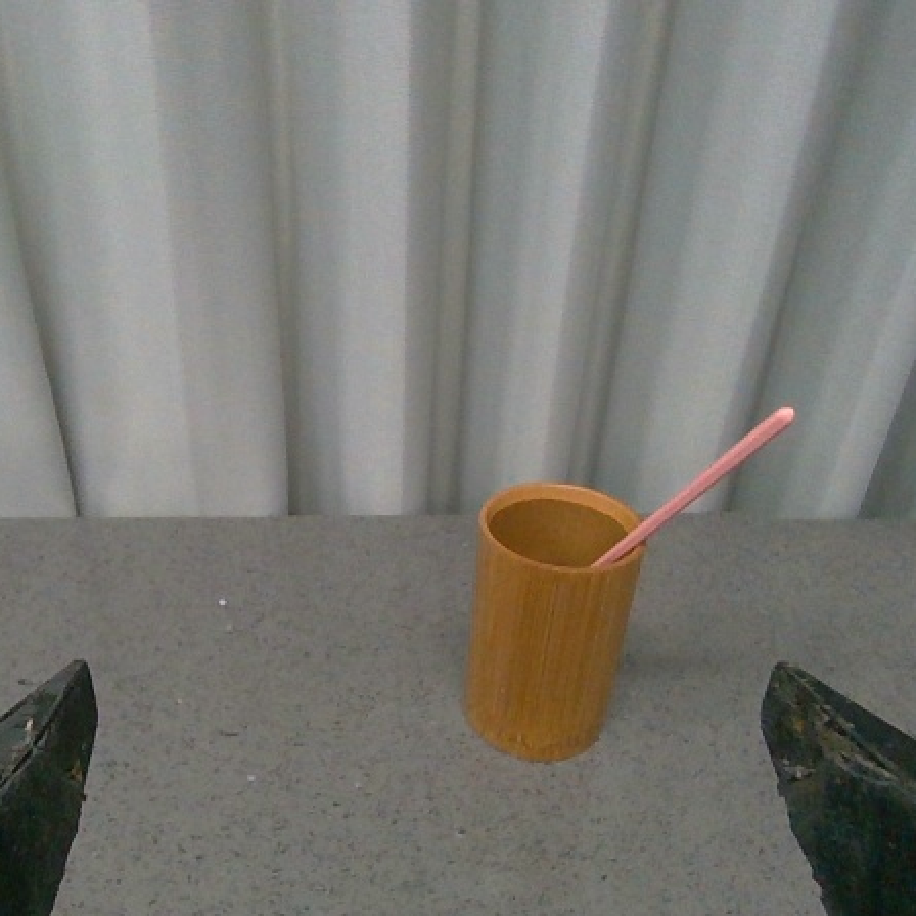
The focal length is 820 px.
Prompt: Suppose the cup at (546, 614) was accidentally set down in the salmon-pink chopstick at (784, 418)'s spot. To return it, should it go left or right in this view?
Response: left

Prompt: From the camera's view, a person staring at the salmon-pink chopstick at (784, 418) hears 'look at the cup at (546, 614)'. Which way do they turn, left or right?
Response: left

Prompt: If the picture loses rows of pixels from its bottom, does the salmon-pink chopstick at (784, 418) outlast the cup at (546, 614)?
Response: yes

